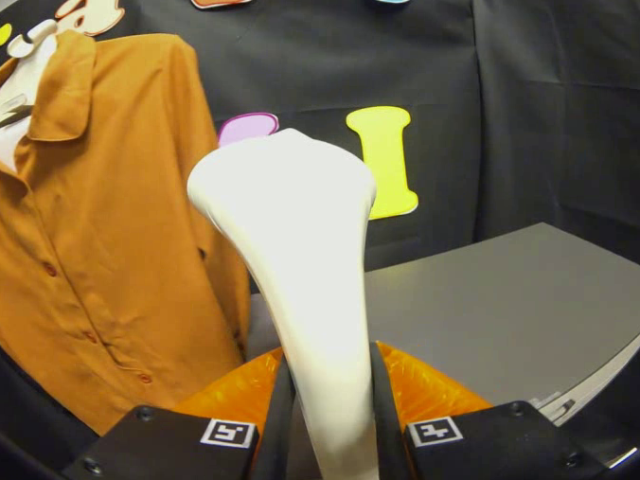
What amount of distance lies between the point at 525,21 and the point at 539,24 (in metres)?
0.05

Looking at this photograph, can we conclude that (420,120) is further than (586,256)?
Yes

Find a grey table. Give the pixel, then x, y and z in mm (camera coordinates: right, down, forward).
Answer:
[517, 307], at (216, 91, 286)

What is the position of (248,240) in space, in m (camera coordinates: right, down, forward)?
(-0.028, 0.001, 0.121)

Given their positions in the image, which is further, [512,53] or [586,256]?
[512,53]

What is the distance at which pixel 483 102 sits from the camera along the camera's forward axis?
75.8 cm

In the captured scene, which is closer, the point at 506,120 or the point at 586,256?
the point at 586,256

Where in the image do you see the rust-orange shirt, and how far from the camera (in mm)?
[89, 240], 236 mm

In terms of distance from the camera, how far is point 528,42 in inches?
21.69

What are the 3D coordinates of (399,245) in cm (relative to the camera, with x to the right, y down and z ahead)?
(22.9, 2.1, 88.3)

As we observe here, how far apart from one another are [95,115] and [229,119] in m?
0.46

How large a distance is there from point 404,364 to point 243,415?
0.222 ft

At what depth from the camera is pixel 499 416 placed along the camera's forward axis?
6.3cm

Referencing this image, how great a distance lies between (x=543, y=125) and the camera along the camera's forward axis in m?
0.65

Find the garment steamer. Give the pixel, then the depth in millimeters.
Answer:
[298,260], 120 millimeters

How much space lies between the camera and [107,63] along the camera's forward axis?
198 mm

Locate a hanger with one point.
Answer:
[19,89]

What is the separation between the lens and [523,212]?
80.3 centimetres

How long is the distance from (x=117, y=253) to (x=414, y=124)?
76.5 centimetres

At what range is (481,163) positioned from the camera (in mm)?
852

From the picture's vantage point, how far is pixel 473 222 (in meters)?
0.93
